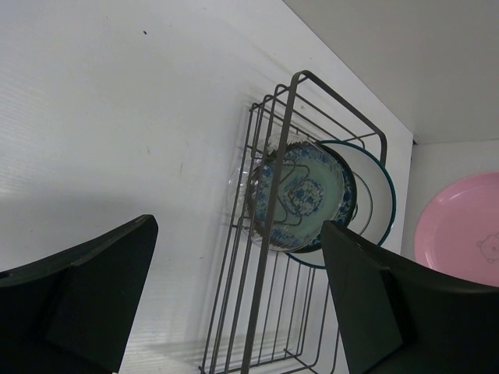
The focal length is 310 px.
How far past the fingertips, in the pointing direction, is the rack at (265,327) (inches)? ~2.1 inches
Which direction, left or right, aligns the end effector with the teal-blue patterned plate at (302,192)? Right
